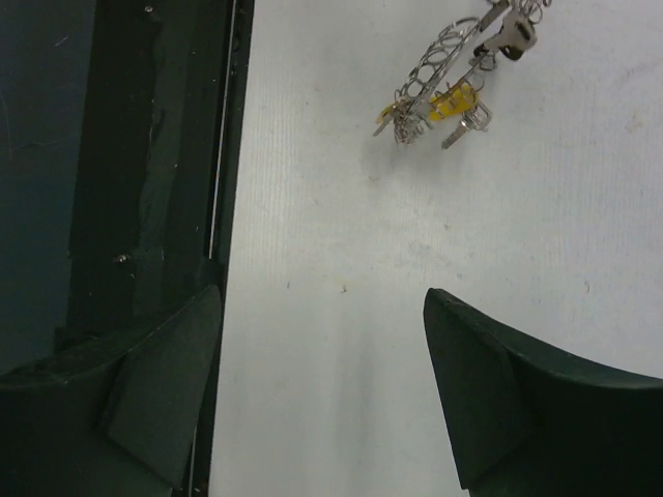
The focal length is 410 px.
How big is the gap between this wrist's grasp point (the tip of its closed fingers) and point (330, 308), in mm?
217

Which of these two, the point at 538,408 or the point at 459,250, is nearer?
the point at 538,408

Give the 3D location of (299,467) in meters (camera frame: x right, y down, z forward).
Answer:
(-0.026, 0.194, 0.356)

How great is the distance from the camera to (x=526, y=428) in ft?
0.241

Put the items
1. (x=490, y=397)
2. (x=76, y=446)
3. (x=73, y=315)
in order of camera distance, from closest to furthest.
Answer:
(x=76, y=446) → (x=490, y=397) → (x=73, y=315)

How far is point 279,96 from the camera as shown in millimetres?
381

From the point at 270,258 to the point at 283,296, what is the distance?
0.036 meters

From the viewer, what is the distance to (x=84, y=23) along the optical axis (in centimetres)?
40.1

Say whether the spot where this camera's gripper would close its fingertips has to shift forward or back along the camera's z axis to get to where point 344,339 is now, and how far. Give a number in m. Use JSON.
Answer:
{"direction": "forward", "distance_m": 0.211}

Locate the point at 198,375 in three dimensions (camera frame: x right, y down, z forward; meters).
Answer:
(-0.040, 0.039, 0.124)

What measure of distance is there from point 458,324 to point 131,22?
440 millimetres

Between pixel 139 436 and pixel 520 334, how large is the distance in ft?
0.295

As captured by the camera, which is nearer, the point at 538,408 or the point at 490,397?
the point at 538,408

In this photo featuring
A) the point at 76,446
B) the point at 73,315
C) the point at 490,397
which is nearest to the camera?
the point at 76,446

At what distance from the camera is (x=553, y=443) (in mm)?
65

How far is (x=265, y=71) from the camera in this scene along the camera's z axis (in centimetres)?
38.4

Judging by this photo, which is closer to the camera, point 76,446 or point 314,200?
point 76,446

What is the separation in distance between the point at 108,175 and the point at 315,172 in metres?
0.200

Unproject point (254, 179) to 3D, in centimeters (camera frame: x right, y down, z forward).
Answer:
(-6.9, -6.2, 37.8)

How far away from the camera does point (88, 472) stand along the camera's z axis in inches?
2.73

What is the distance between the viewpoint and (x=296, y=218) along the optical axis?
14.62 inches

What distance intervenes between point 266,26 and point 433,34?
157mm

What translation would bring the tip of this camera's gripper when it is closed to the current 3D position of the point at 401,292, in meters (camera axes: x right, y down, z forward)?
(0.066, 0.021, 0.209)

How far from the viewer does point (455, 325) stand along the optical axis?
0.112 meters

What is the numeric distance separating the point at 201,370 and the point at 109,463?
2.12 inches

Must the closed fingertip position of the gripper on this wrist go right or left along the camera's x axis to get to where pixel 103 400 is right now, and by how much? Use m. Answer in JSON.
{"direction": "left", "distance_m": 0.037}

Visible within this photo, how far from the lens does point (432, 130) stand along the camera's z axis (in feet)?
1.202
